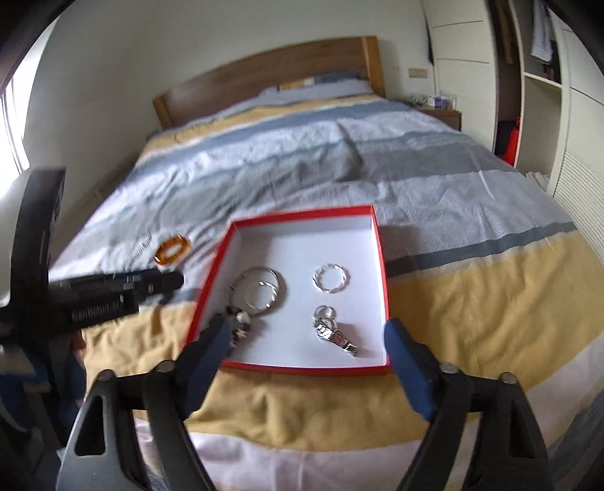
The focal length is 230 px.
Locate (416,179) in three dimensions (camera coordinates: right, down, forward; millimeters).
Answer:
(199, -142, 376)

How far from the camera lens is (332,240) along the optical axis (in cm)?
31.7

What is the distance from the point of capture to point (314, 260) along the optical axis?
30.1 cm

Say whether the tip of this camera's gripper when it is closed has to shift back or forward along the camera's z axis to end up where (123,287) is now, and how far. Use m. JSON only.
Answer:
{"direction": "back", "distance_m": 0.024}

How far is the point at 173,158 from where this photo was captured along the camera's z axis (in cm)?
104.7

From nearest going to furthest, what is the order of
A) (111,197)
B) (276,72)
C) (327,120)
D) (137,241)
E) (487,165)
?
(487,165)
(137,241)
(327,120)
(111,197)
(276,72)

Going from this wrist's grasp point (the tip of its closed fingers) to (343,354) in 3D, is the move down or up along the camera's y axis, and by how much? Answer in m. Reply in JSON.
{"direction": "down", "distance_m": 0.058}

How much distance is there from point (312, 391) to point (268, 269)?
16.7cm

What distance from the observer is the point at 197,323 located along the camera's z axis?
0.779 ft

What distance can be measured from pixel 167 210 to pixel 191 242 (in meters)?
0.222

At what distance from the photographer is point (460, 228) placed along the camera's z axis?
0.900ft

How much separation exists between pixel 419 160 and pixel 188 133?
145.7 cm

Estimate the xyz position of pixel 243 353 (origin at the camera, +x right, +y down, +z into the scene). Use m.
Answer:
(-0.070, 0.104, 0.232)

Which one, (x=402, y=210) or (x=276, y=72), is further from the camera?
(x=276, y=72)

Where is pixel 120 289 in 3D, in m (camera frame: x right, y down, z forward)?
(-0.109, 0.019, 0.103)

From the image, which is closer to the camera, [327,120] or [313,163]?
[313,163]

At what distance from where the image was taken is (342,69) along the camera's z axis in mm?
1299

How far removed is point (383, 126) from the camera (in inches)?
25.36

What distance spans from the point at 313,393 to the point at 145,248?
44.7 cm

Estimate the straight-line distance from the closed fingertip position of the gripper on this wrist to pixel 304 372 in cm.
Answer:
8.8

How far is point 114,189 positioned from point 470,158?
7.733 ft

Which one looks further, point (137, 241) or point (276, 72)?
point (276, 72)

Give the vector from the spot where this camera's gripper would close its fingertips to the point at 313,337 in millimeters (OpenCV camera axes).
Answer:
(5, 46, 101)

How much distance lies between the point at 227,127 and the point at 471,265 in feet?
4.628

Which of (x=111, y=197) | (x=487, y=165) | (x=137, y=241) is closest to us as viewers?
(x=487, y=165)

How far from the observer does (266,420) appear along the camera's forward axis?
0.172 metres

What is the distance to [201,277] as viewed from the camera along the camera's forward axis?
0.324 m
